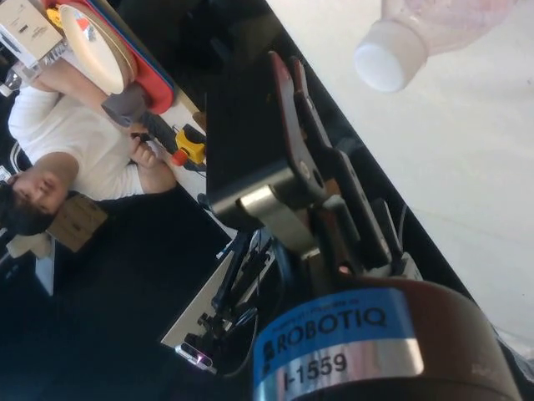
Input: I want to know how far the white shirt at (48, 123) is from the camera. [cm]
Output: 178.7
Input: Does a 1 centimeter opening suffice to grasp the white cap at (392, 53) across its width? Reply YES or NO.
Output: NO.
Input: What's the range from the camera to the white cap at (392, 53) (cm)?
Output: 24.8
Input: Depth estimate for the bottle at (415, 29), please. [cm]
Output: 25.8
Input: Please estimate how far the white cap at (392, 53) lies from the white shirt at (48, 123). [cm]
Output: 176.1
